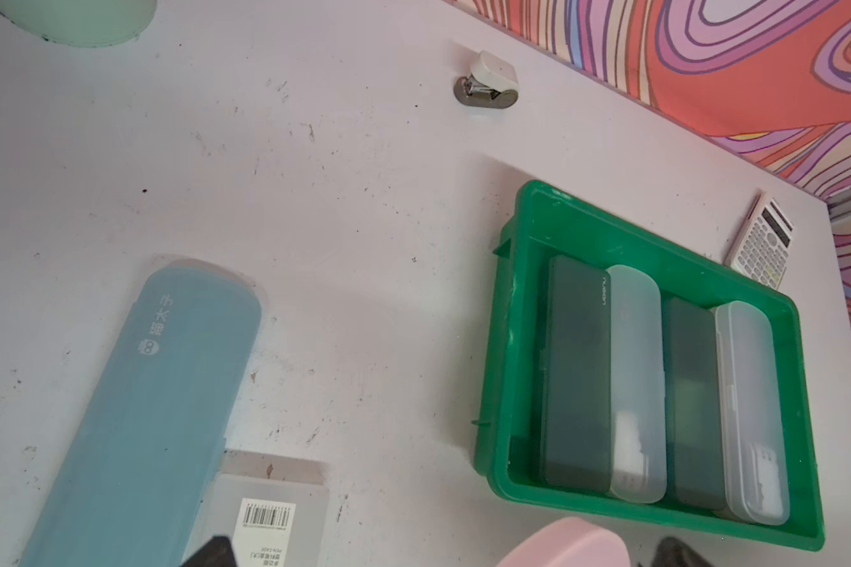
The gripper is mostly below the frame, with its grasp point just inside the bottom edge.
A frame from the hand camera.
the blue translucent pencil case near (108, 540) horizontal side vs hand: left
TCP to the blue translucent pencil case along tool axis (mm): 101
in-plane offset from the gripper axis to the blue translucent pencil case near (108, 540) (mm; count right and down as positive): [-187, 125]
